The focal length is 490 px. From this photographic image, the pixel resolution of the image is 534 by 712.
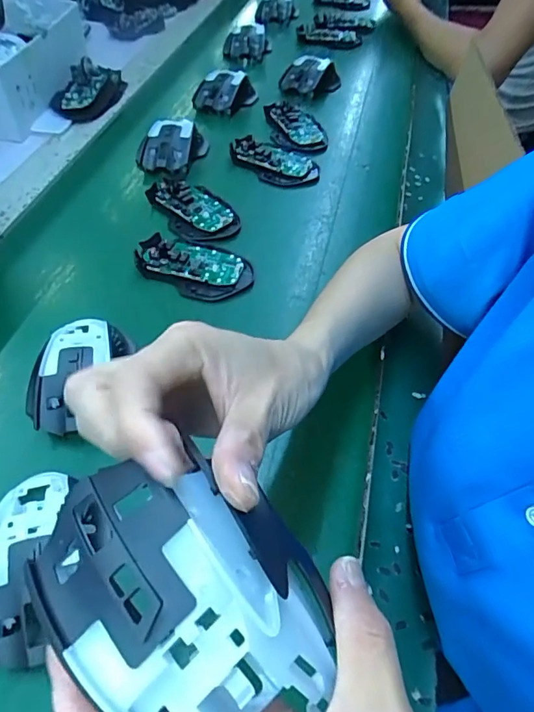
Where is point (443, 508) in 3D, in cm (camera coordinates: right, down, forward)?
(9.8, 8.5, 27.4)

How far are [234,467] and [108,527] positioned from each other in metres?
0.045

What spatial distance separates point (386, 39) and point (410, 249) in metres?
0.719

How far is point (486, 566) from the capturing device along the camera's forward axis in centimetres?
23.9

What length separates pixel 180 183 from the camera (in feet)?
1.851

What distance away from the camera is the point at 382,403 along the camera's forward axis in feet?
1.342

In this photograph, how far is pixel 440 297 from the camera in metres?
0.349

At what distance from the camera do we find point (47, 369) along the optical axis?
37.1 cm

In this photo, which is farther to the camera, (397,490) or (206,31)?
(206,31)

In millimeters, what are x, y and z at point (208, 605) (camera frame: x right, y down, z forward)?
(-17, 73, 145)

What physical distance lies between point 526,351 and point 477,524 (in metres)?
0.091

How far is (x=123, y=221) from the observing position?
1.770ft

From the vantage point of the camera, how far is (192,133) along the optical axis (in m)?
0.606

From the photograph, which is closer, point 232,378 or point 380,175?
point 232,378

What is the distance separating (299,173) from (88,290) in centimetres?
29.5

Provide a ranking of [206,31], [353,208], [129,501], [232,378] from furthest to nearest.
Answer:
[206,31] → [353,208] → [232,378] → [129,501]

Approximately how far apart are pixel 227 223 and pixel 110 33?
0.591 m

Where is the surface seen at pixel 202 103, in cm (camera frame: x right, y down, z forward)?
(-9.0, -35.1, 68.7)

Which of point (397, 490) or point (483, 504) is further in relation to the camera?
point (397, 490)

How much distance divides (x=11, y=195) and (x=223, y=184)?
23.9 cm

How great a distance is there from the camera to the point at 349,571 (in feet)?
0.559

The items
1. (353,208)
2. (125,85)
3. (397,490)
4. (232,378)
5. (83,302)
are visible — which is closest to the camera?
(232,378)

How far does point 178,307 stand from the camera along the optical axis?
1.509ft
